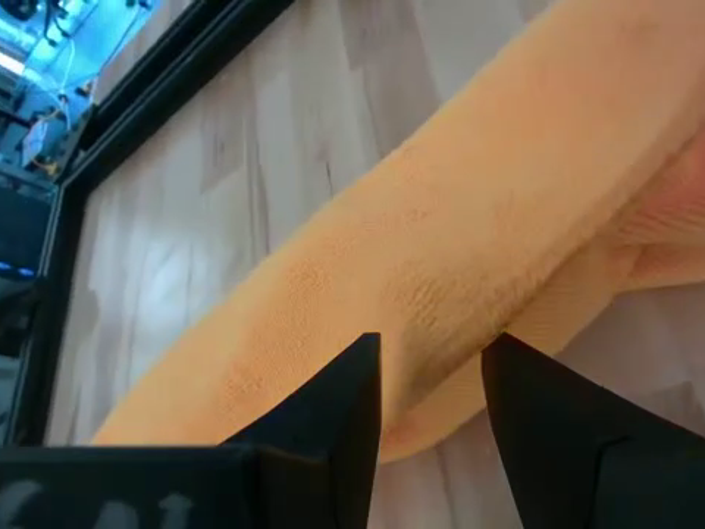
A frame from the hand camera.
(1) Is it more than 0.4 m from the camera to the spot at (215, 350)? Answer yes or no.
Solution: no
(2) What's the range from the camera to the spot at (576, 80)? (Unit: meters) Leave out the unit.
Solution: 0.119
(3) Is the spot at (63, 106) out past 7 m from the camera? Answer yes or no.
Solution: no
